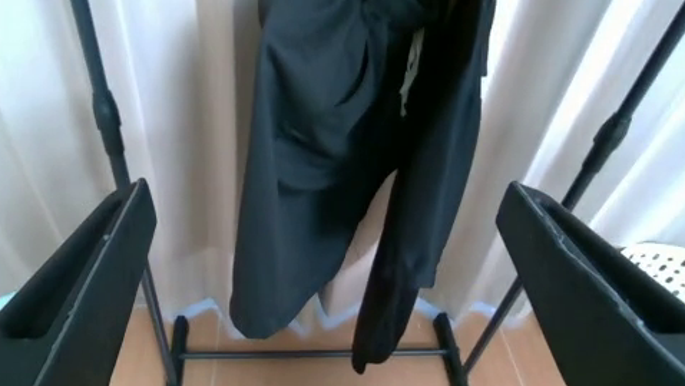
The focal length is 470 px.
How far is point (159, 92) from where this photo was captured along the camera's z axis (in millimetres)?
835

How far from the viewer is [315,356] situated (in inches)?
52.13

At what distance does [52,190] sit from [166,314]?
0.536 m

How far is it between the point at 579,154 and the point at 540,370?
682 millimetres

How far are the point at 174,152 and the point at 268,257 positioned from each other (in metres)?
0.498

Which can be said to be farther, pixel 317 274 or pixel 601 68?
pixel 601 68

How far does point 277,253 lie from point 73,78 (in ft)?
1.798

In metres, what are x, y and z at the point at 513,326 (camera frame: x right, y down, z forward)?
(0.532, 0.421, 1.496)

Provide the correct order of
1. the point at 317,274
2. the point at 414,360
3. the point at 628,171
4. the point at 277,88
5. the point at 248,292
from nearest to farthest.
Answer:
the point at 277,88
the point at 248,292
the point at 317,274
the point at 628,171
the point at 414,360

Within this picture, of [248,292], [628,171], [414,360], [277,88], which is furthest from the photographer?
[414,360]

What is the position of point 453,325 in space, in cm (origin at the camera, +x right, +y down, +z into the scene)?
(33.9, 41.1, 146.0)

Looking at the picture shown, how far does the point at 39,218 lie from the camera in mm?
1046

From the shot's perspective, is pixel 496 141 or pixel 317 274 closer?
pixel 317 274

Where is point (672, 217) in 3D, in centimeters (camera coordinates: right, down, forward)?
(81.3, 6.3, 123.0)

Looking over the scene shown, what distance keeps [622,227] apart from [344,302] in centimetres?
75.1

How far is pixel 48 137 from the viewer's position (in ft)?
2.886

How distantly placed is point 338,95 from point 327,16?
0.075 metres

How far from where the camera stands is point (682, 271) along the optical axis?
1359 mm

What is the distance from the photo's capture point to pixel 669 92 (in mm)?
943

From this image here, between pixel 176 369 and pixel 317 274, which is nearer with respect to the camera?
pixel 317 274

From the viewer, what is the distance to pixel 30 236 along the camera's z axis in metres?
1.082

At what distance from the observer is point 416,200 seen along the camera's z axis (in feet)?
1.966

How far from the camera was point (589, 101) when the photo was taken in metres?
1.005
